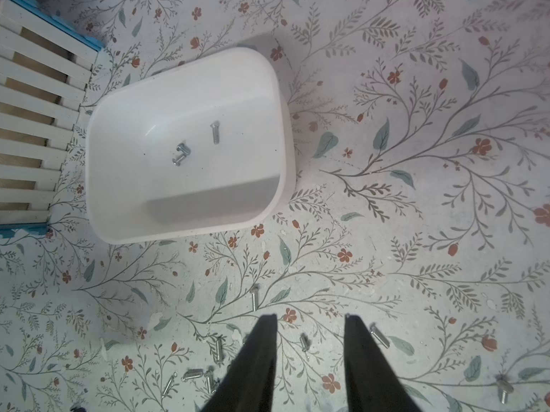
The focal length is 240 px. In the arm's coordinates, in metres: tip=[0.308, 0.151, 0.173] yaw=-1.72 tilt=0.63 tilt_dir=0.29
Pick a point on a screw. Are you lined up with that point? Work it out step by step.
Screw: pixel (191, 374)
Spot straight below the gripper: (356, 262)
Offset right in the picture ≈ -0.198 m
Offset up in the picture ≈ -0.135 m
Picture right, in the arm's axes = (cos(yaw), sin(yaw)) = (cos(-1.72), sin(-1.72)) = (-0.149, -0.989)
Picture up, in the arm's axes = (-sin(yaw), cos(yaw)) = (0.989, -0.149)
Move = offset right * picture right + offset up * picture up = -0.198 * (-0.149, -0.989) + (-0.135) * (0.989, -0.149) = (-0.104, 0.216) m
New position = tip + move = (0.308, 0.151) + (-0.104, 0.216) = (0.204, 0.367) m
Length of the move = sqrt((-0.104)^2 + 0.216^2) = 0.240 m
Lined up (within 0.02 m)? 0.240 >= 0.02, so no
